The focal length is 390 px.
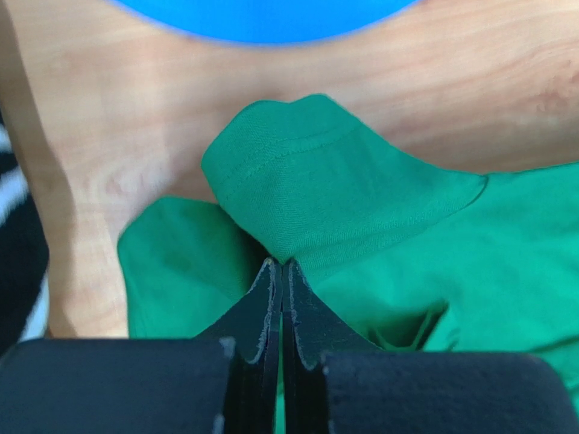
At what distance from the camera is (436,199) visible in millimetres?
219

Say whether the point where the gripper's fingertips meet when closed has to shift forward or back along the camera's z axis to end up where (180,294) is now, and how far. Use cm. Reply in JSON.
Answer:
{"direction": "forward", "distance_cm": 6.0}

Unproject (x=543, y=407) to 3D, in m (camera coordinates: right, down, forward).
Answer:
(0.020, 0.015, 0.030)

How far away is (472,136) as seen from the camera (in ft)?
0.860

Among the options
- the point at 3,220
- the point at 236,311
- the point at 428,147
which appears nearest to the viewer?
the point at 236,311

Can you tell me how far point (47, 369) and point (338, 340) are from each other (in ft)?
0.182

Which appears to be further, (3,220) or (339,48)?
(339,48)

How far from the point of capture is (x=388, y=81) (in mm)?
245

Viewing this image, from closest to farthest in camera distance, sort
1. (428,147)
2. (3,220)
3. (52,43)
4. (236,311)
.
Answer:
(236,311) < (3,220) < (52,43) < (428,147)

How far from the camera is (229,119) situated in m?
0.234

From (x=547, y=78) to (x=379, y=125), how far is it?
121 millimetres

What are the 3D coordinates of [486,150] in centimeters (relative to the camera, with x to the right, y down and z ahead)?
(13.3, -4.5, 26.6)

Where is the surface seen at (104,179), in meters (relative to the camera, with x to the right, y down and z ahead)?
(-0.109, -0.022, 0.229)

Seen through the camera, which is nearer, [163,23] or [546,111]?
[163,23]

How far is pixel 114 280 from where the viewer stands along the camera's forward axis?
0.241m

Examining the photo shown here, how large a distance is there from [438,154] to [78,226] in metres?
0.232

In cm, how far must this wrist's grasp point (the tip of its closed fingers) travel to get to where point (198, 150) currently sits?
11.7

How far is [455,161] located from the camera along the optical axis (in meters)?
0.264

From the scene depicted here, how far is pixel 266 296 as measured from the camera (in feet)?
0.342

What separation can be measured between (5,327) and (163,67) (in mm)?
156

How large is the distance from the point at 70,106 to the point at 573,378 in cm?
37.6

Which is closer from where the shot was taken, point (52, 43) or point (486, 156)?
point (52, 43)

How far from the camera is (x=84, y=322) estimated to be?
0.243 meters

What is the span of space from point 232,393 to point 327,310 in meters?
0.062

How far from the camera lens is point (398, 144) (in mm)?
255

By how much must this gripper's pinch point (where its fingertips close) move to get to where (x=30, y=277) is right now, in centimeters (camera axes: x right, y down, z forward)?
(-12.7, 1.0, 4.3)

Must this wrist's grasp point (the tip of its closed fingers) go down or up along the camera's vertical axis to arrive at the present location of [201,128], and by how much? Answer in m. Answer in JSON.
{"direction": "up", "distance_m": 0.073}
